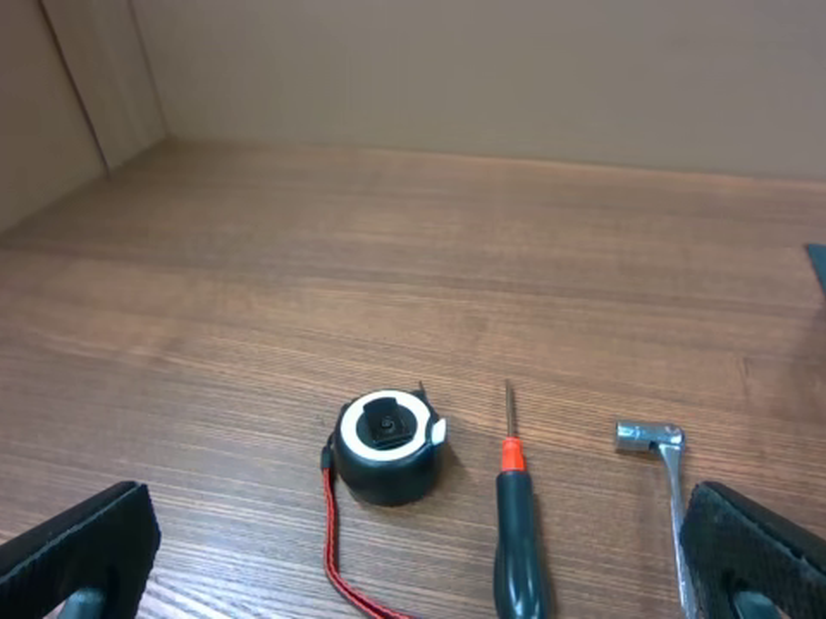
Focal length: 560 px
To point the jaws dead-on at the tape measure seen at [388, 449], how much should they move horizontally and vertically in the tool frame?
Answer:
left 0.7in; down 4.0in
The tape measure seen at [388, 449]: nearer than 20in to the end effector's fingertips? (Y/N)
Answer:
Y
